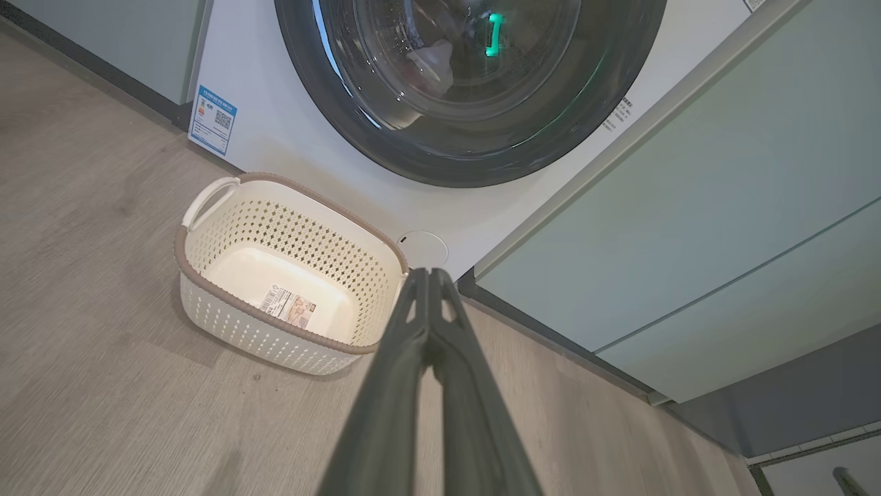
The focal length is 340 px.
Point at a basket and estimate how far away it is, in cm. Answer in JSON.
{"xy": [294, 273], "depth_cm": 60.5}
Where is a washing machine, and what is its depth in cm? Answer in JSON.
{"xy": [432, 107], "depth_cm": 52.2}
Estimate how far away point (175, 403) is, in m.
0.40
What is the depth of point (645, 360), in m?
0.90
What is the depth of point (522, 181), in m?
0.58
